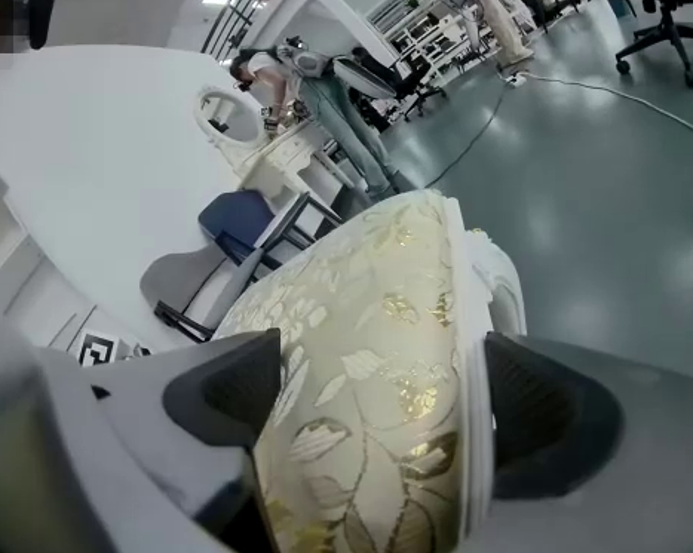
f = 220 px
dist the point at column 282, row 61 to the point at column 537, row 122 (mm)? The distance of the point at column 282, row 61 from the point at column 537, row 122 is about 1548 mm.
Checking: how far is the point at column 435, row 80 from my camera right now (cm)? From where the picture was taken, the point at column 435, row 80 is about 252.7 cm away.
